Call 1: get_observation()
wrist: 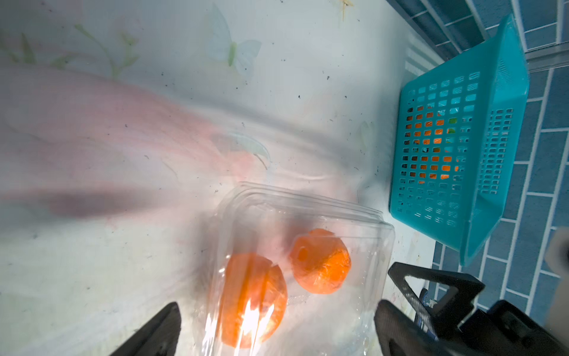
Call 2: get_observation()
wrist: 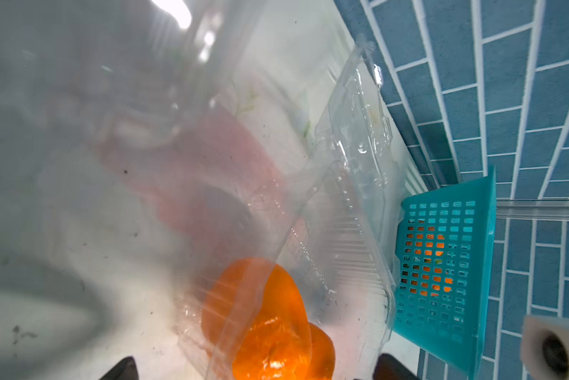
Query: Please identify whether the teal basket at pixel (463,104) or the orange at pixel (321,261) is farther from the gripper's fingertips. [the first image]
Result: the teal basket
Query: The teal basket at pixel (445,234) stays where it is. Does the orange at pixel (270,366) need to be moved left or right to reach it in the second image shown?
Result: right
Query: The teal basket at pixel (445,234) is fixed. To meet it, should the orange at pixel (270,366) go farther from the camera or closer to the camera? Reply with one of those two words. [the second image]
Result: farther
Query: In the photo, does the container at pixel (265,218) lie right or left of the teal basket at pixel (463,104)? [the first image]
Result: left
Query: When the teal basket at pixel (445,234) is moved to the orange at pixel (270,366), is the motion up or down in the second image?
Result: down
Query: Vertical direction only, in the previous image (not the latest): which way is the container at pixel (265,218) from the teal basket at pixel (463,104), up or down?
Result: down
